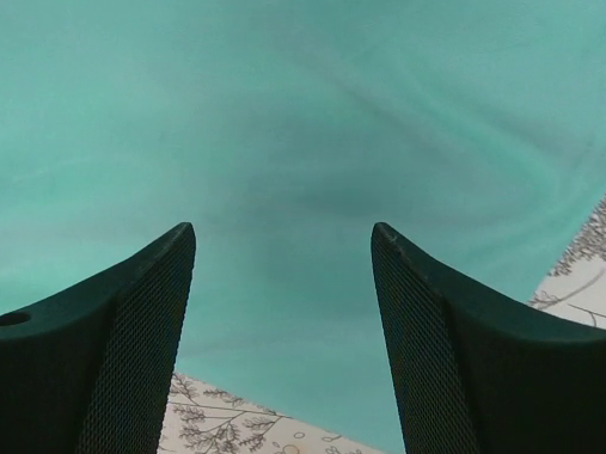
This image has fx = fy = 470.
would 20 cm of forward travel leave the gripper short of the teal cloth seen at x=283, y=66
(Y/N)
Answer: N.
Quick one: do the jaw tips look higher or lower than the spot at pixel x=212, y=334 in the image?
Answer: Higher.
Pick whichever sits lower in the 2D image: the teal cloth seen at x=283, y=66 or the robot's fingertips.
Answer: The robot's fingertips.
